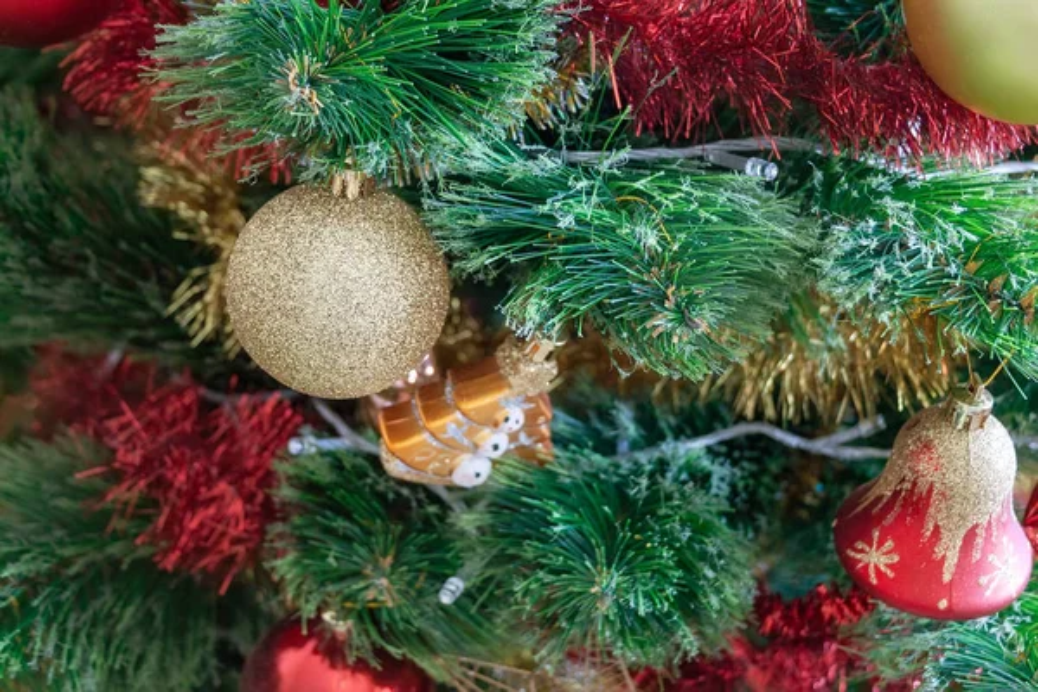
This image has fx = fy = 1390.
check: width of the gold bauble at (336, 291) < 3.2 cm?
No
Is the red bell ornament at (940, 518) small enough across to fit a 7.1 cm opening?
Yes
